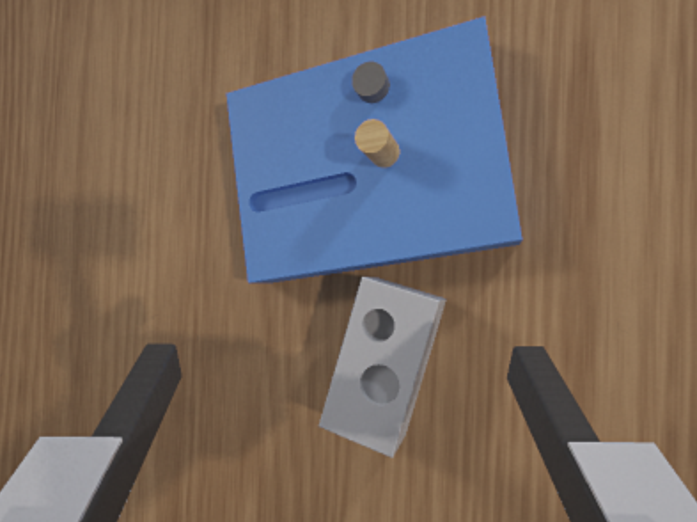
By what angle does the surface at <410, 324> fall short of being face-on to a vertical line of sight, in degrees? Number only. 0
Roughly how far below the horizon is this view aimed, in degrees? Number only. 73
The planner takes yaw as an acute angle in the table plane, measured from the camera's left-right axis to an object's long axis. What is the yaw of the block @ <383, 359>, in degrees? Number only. 73
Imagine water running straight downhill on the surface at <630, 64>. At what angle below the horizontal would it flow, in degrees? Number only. 0
